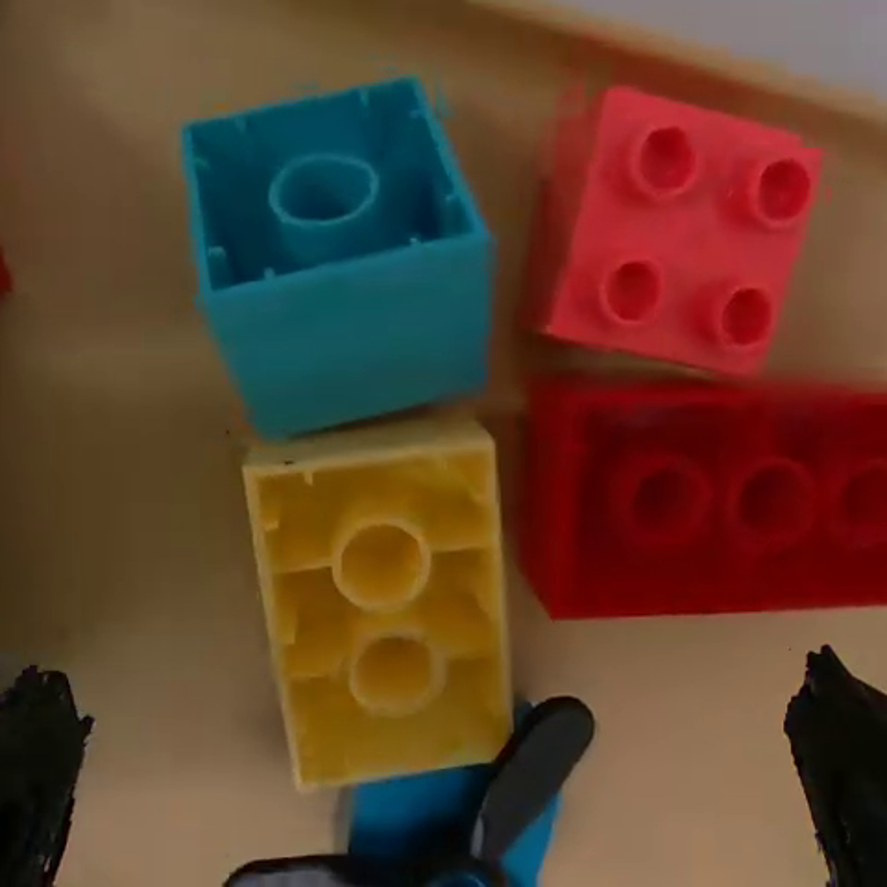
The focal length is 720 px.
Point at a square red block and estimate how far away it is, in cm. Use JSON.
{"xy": [679, 233], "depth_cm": 9.6}
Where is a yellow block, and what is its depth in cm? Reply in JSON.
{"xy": [379, 599], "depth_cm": 10.1}
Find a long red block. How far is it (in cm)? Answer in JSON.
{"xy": [760, 501], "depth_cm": 10.8}
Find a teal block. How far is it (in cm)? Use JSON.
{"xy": [340, 315], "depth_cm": 8.6}
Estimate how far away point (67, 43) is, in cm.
9.7
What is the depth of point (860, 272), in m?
0.121
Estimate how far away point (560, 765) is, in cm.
11.4
